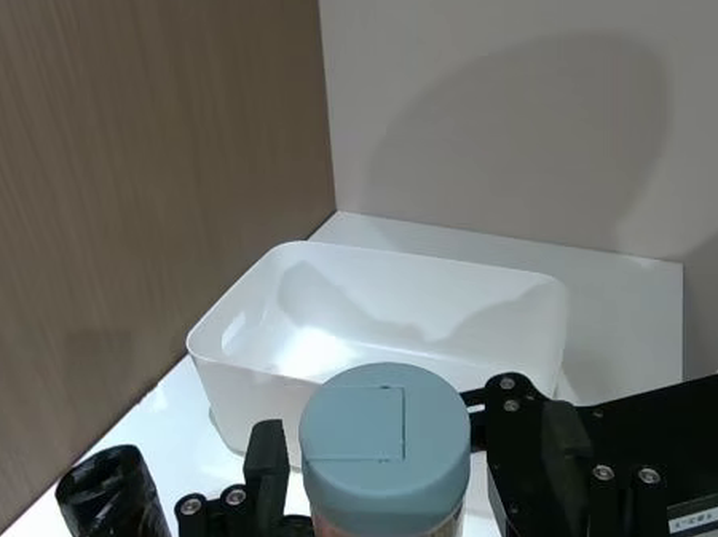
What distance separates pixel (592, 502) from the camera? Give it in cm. Roughly 15.6 cm
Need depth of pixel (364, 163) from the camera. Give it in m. Roughly 0.914 m
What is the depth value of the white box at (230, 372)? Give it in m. Roughly 0.508 m
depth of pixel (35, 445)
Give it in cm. Roughly 54.6 cm
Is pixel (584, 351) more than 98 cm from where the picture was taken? No
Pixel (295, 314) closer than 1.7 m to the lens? Yes
